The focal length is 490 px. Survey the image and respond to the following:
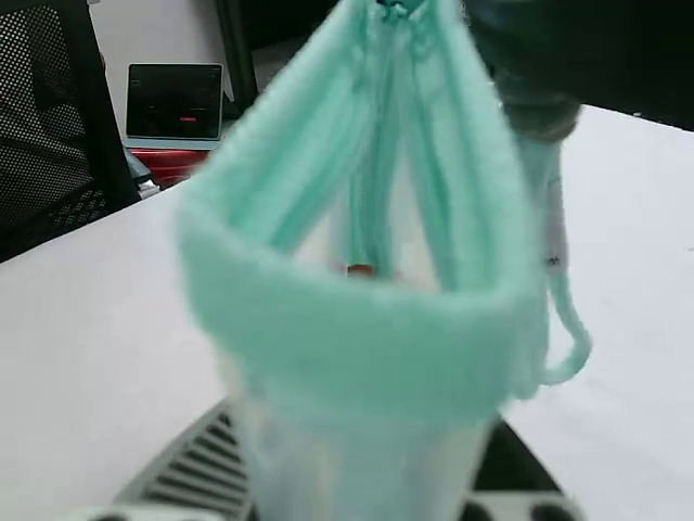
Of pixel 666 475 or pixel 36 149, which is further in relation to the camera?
pixel 36 149

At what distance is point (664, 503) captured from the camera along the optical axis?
23.2 centimetres

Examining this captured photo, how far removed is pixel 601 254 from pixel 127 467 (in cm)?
34.5

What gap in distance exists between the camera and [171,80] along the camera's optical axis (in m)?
1.22

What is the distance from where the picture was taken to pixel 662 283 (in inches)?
13.63

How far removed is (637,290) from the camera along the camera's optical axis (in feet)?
1.12

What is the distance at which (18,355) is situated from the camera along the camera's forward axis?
31.3 cm

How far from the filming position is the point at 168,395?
27.9 centimetres

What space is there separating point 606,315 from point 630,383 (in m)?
0.06

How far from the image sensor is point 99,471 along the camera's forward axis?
0.25 metres

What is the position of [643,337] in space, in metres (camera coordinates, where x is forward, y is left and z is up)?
(0.311, -0.187, -0.046)

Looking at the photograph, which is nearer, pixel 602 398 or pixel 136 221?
pixel 602 398

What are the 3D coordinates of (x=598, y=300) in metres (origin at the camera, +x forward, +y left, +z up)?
(0.336, -0.172, -0.025)

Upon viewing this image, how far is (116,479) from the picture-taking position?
9.63 inches

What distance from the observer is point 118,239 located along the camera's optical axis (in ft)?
1.31

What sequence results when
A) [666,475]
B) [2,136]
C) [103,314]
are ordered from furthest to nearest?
[2,136], [103,314], [666,475]

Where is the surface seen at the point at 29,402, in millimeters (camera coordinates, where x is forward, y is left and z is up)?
(286, 185, -81)

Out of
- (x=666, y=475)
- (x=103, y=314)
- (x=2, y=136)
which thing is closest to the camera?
(x=666, y=475)

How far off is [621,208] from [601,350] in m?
0.17

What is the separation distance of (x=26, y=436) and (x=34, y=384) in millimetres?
37

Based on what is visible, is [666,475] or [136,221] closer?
[666,475]

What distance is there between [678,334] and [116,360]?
0.35 meters

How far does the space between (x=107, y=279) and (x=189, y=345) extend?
0.10 meters
